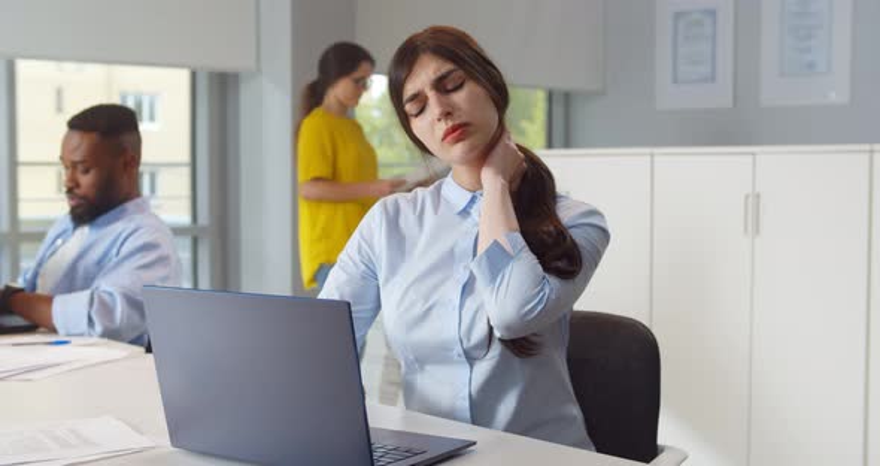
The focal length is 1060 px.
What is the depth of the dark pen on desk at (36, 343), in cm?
227.3
